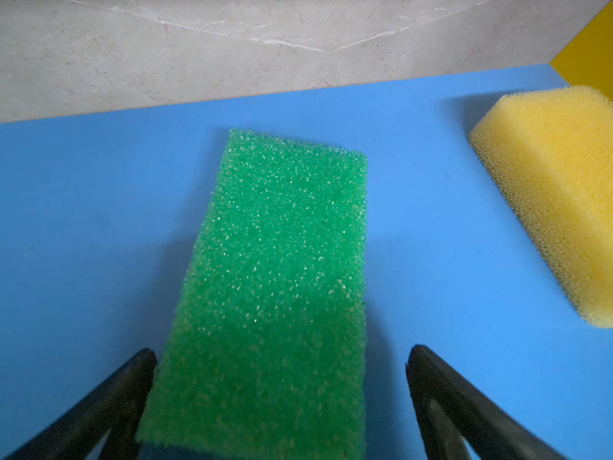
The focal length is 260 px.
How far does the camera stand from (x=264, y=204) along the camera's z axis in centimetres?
10.6

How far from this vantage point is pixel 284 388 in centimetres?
8.1

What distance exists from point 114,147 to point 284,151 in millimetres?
90

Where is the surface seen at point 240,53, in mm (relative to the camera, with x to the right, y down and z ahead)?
(-79, -193, 287)

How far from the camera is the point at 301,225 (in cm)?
10.4

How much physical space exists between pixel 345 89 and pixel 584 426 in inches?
7.35

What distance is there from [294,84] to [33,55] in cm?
28.3

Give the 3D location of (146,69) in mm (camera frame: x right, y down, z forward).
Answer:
(-182, -170, 268)

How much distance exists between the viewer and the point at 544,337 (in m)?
0.127

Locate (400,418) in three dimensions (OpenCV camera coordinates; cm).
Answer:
(3.5, 6.6, 10.4)

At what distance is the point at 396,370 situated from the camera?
11.0 cm

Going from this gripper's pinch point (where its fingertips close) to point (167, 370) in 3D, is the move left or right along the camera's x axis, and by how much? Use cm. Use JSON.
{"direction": "left", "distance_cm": 3.3}

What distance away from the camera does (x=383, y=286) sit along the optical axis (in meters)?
0.122

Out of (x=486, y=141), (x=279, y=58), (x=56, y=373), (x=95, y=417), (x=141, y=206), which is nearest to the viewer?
(x=95, y=417)

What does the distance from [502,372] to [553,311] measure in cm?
4.2

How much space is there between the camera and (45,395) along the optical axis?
3.30 inches

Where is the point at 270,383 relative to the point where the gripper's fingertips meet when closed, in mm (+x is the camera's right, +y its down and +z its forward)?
(-2, -3, -16)

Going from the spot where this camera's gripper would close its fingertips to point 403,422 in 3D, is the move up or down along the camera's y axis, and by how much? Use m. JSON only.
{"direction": "down", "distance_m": 0.021}

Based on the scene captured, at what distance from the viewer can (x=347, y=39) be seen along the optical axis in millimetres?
314

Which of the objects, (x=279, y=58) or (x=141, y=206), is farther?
(x=279, y=58)

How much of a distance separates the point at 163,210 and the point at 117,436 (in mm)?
80

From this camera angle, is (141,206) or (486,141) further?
(486,141)

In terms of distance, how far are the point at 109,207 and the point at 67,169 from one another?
3.2 cm

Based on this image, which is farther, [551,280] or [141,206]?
[551,280]

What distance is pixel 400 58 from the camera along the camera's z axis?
0.366 metres

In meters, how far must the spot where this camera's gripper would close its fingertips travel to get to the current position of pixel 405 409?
0.051

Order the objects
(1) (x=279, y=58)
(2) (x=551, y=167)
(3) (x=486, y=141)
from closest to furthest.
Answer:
(2) (x=551, y=167) → (3) (x=486, y=141) → (1) (x=279, y=58)
